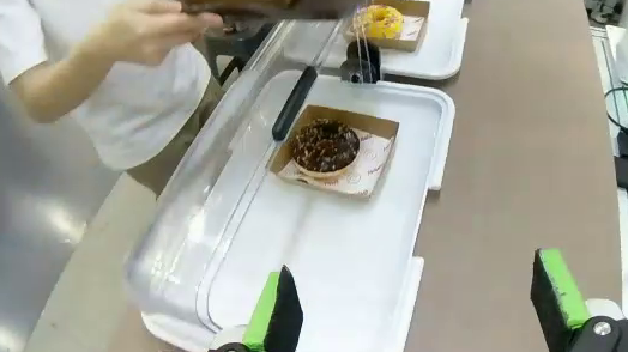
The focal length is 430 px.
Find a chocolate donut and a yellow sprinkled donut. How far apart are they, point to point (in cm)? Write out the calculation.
Chocolate donut: pixel (324, 149), depth ~ 57.4 cm
Yellow sprinkled donut: pixel (380, 20), depth ~ 77.0 cm
Difference in the image plane ~ 24.4 cm
Depth difference = 77.0 - 57.4 = 19.6 cm
Straight-line distance = sqrt(difference in the image plane**2 + depth difference**2) = sqrt(24.4**2 + 19.6**2) = 31.3 cm
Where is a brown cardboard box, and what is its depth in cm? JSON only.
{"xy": [378, 132], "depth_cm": 61.1}
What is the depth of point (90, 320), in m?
1.289
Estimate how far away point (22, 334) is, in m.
1.216
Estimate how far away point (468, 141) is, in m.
0.616
